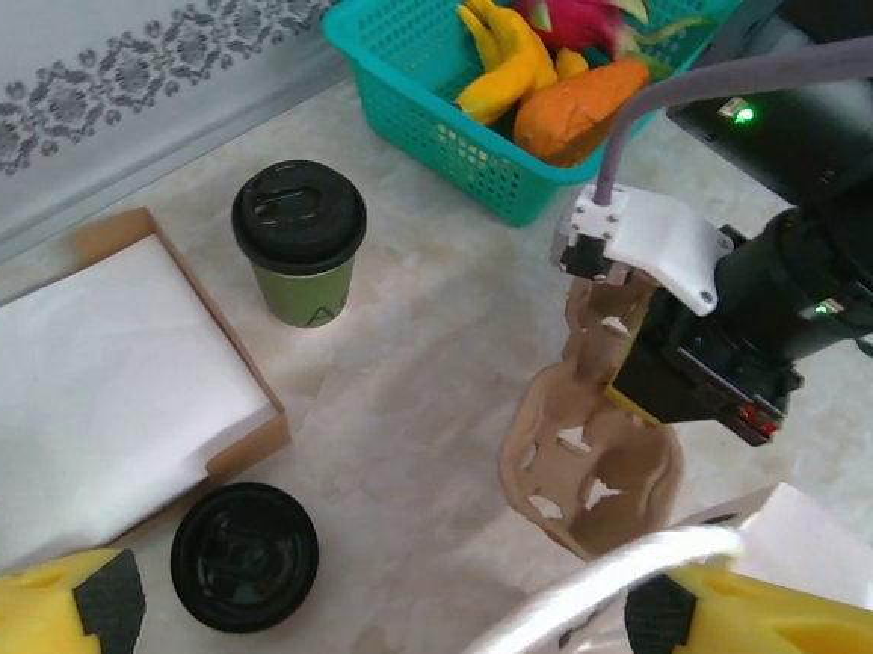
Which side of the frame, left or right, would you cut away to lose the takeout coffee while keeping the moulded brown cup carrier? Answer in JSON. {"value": "left"}
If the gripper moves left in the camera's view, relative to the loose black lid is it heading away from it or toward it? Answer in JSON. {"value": "toward it"}
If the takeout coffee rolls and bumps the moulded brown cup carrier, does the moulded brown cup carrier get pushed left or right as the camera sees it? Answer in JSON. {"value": "right"}
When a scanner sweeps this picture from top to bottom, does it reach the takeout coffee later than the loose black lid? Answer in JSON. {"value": "no"}
